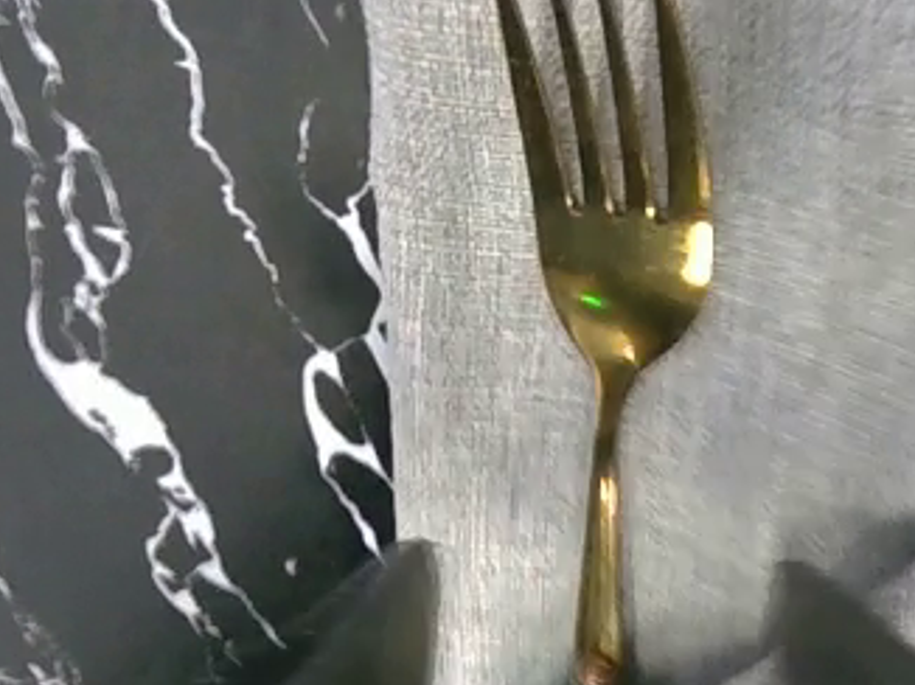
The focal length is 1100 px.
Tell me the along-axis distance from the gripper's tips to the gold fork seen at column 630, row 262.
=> about 1.1 inches
